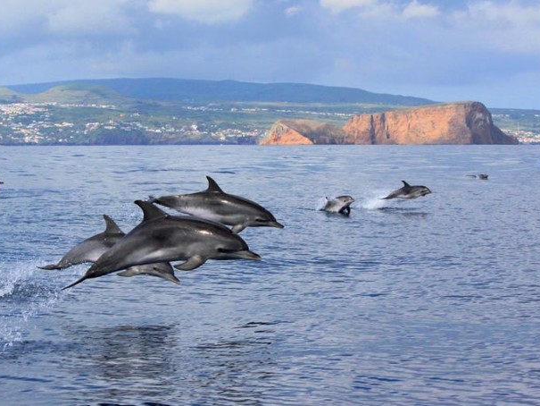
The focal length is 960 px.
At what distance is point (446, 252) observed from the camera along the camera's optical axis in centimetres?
3360

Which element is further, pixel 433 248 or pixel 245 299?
pixel 433 248

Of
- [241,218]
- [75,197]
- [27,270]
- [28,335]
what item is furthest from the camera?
[75,197]

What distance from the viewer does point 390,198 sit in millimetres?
58238

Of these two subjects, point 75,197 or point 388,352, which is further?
point 75,197

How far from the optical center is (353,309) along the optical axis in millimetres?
22740

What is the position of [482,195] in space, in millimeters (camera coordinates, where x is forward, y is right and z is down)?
(65952, 14479, -517)

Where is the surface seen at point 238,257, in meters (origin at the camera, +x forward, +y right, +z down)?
(13.38, -0.44, 0.75)

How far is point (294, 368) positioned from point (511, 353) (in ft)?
14.2

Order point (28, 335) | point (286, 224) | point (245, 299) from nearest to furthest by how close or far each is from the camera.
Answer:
1. point (28, 335)
2. point (245, 299)
3. point (286, 224)

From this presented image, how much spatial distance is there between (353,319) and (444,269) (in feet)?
28.1

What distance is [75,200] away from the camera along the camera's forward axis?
59.0 meters

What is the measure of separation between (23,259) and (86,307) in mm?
9475

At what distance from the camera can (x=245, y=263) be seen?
30.9 m

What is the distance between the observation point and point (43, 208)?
52.5 meters

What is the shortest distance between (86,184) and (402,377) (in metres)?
64.5

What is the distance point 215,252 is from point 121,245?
129 cm

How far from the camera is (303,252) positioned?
33.4m

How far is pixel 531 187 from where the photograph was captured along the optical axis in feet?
254

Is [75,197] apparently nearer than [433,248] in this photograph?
No

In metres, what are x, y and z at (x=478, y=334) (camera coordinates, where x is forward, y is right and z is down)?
(20.09, 4.34, 2.74)

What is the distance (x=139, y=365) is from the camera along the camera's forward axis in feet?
57.1

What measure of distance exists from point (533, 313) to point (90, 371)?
35.1ft
